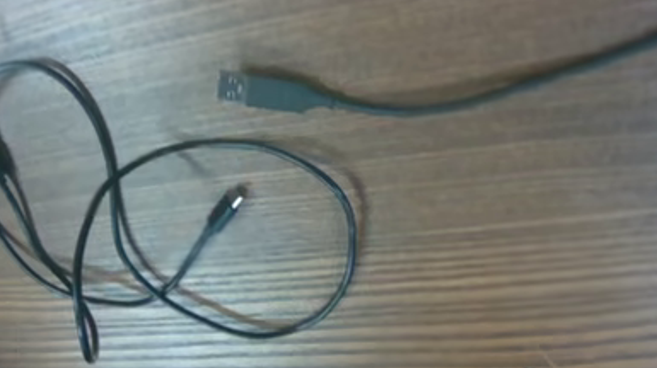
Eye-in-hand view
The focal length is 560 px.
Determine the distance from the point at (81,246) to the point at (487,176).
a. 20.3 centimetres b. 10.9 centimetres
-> a
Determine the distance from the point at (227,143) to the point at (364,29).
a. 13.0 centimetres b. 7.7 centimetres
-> b
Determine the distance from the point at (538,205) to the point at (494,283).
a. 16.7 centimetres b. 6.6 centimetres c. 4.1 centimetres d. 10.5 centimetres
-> c
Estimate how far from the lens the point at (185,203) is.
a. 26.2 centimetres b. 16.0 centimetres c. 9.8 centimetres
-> a
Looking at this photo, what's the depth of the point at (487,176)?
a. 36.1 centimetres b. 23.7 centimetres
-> b
